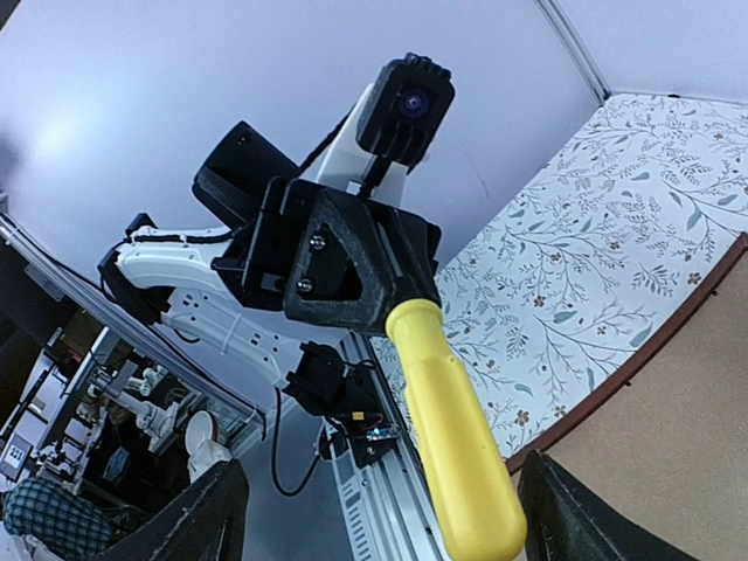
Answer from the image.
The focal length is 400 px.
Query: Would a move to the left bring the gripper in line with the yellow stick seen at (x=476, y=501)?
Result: no
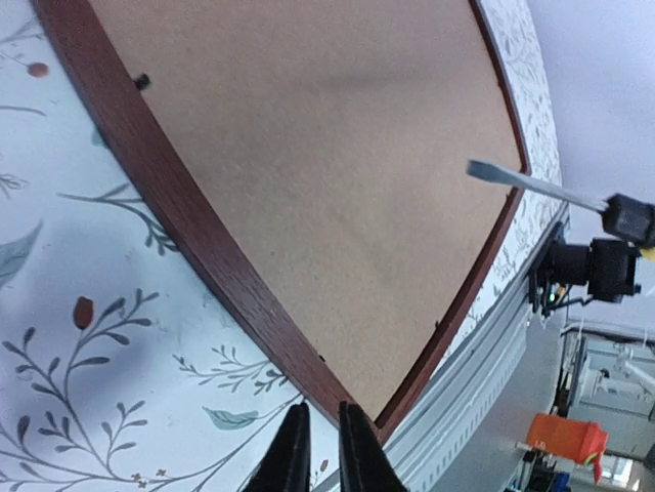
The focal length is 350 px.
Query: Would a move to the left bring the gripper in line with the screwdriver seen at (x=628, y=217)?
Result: no
